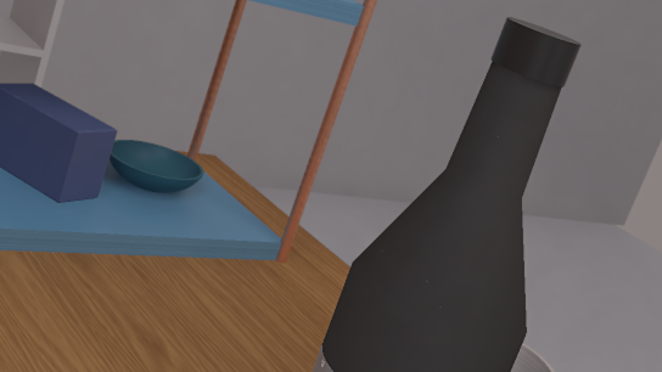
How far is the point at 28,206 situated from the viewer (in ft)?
2.62

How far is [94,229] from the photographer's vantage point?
0.80 m

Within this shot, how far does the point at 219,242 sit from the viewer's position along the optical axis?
86.6 cm

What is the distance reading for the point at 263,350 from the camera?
0.74m

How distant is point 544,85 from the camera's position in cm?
37.7

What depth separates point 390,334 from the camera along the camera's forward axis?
1.265 ft

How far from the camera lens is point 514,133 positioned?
38.0cm

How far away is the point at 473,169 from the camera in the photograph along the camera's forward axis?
1.268 ft

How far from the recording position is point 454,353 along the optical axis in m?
0.38
